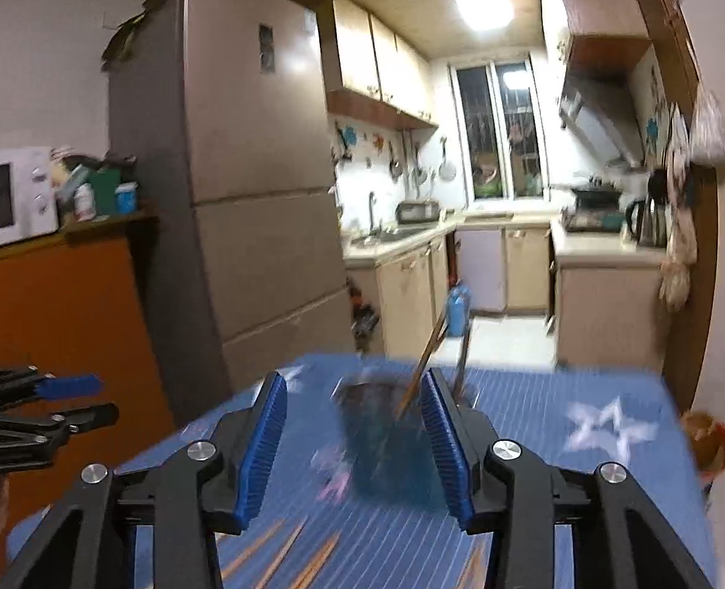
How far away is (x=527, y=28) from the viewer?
2202 millimetres

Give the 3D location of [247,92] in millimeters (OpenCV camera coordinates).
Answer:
(-318, -559, 902)

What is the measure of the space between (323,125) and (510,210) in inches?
95.81

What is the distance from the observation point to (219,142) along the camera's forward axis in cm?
84.9

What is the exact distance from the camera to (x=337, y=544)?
33.4cm

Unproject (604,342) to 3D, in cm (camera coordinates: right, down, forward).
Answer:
(99.9, 20.7, 131.4)

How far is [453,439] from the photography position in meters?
0.085

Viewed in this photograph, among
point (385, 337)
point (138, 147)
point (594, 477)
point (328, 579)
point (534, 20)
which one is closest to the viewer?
point (594, 477)

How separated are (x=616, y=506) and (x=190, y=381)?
116.9cm

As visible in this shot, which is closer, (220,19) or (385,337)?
(220,19)

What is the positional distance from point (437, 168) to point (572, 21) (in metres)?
2.298

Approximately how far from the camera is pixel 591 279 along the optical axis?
1278 mm

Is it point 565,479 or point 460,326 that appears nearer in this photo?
point 565,479

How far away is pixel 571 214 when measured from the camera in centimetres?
178.4

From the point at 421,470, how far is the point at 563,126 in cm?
333.0

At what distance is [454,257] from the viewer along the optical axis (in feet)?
9.832

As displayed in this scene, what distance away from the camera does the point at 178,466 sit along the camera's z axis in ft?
0.227

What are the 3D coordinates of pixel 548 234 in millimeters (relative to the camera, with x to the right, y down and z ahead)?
(1333, -420, 2430)

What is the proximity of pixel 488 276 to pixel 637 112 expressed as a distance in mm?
1764

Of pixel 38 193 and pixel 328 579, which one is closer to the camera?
pixel 328 579

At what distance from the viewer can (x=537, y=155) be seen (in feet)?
9.868

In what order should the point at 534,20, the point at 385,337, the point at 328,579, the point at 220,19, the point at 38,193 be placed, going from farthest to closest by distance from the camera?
1. the point at 534,20
2. the point at 385,337
3. the point at 220,19
4. the point at 38,193
5. the point at 328,579

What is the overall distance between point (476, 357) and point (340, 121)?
1.857m
